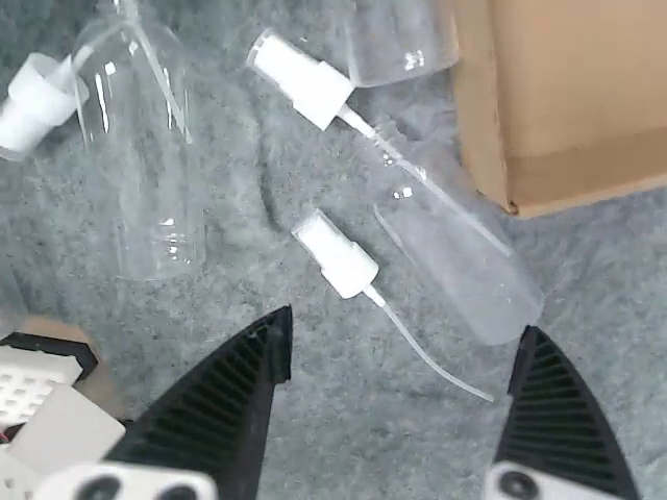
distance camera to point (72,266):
228 millimeters.
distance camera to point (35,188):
214 millimeters.
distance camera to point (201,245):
228 millimeters.
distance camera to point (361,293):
244 millimeters.
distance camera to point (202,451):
86 millimeters.
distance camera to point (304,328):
249 millimeters.
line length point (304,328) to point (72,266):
118 millimeters.
